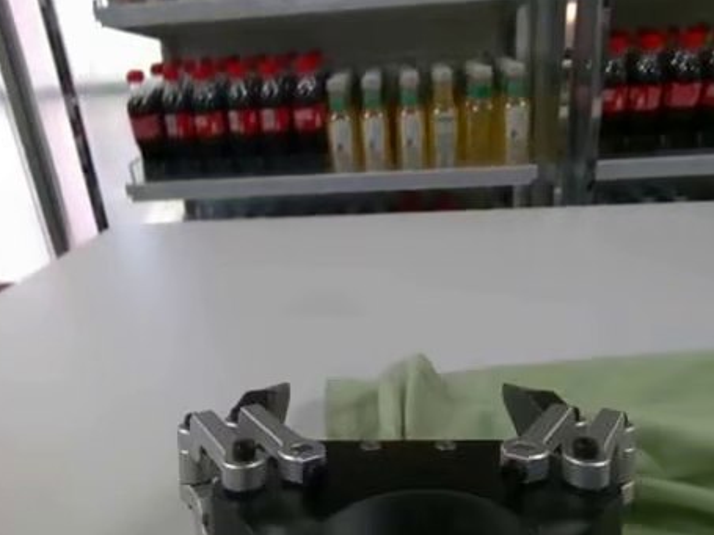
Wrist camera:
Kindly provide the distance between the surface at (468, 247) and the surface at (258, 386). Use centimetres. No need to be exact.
25

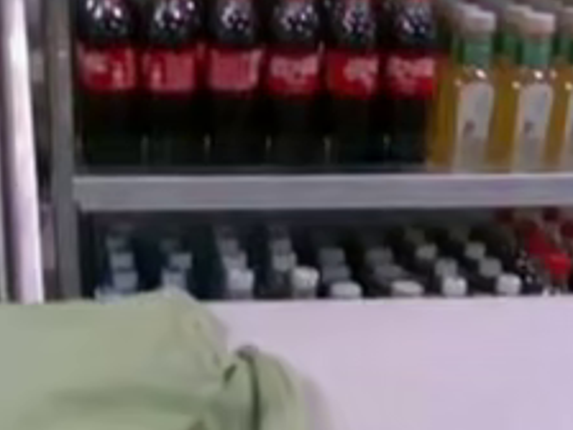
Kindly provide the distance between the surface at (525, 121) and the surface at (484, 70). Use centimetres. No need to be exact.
8

